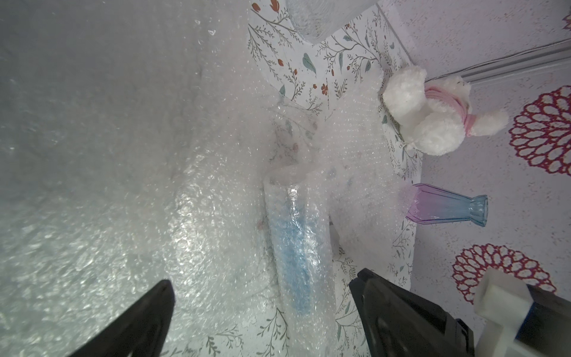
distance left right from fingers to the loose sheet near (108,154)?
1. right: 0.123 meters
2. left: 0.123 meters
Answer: 2. left: 0.123 meters
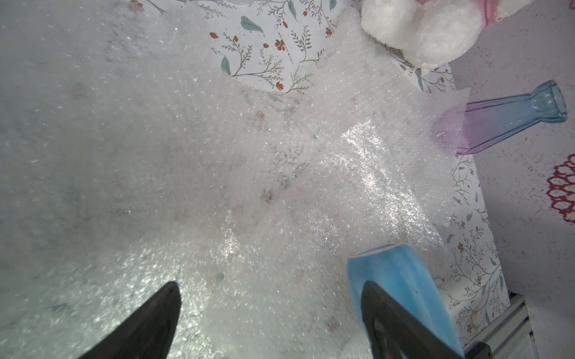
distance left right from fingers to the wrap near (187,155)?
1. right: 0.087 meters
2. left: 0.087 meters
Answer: 2. left: 0.087 meters
